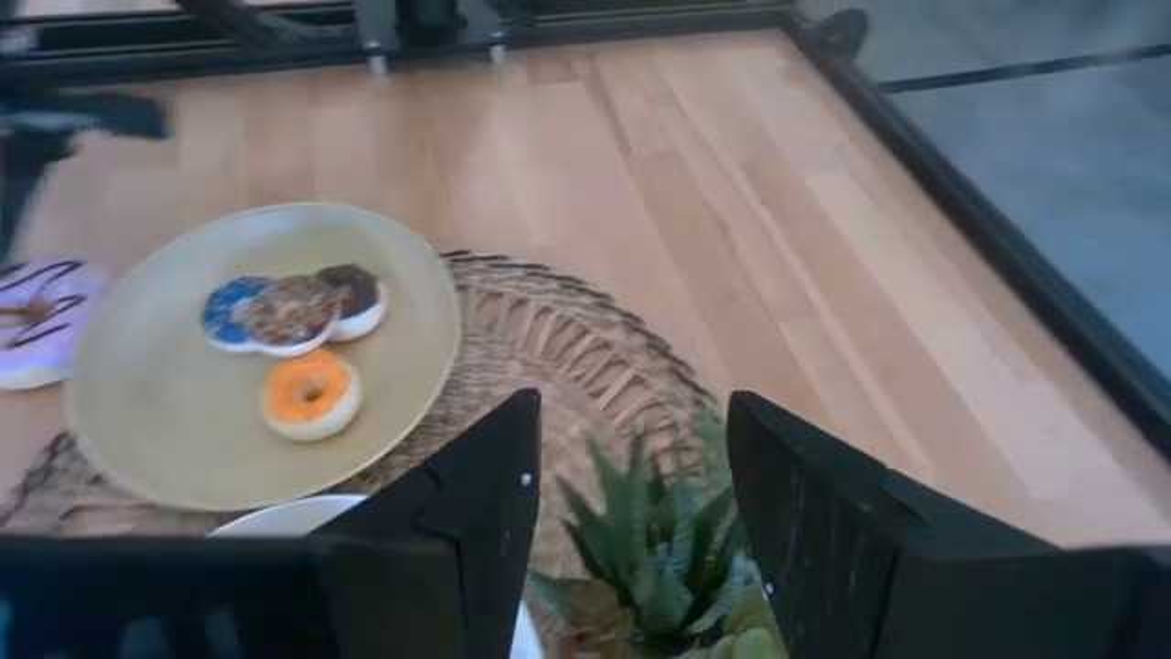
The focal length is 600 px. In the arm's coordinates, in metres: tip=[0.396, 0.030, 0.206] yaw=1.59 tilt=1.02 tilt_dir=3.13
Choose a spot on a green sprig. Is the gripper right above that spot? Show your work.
Green sprig: at (650, 548)
Where the gripper would land: (596, 589)
Error right in the image ≈ 0.020 m
Error up in the image ≈ 0.017 m
Image right, in the arm's axes = (cos(yaw), sin(yaw)) = (cos(1.59), sin(1.59)) = (-0.019, 1.000)
Image up, in the arm's axes = (-sin(yaw), cos(yaw)) = (-1.000, -0.019)
Move = error right × image right + error up × image up = 0.020 × (-0.019, 1.000) + 0.017 × (-1.000, -0.019) = (-0.017, 0.020) m
New position = tip + move = (0.396, 0.030) + (-0.017, 0.020) = (0.379, 0.050) m
Length of the move = √((-0.017)² + 0.020²) = 0.026 m
Lined up (within 0.02 m)? 0.026 ≥ 0.02, so no
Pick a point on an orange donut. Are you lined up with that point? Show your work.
Orange donut: at (306, 396)
Where the gripper would land: (596, 589)
Error right in the image ≈ -0.148 m
Error up in the image ≈ 0.112 m
Image right, in the arm's axes = (cos(yaw), sin(yaw)) = (cos(1.59), sin(1.59)) = (-0.019, 1.000)
Image up, in the arm's axes = (-sin(yaw), cos(yaw)) = (-1.000, -0.019)
Move = error right × image right + error up × image up = -0.148 × (-0.019, 1.000) + 0.112 × (-1.000, -0.019) = (-0.109, -0.150) m
New position = tip + move = (0.396, 0.030) + (-0.109, -0.150) = (0.287, -0.120) m
Length of the move = √((-0.109)² + (-0.150)²) = 0.185 m
Lined up (within 0.02 m)? 0.185 ≥ 0.02, so no
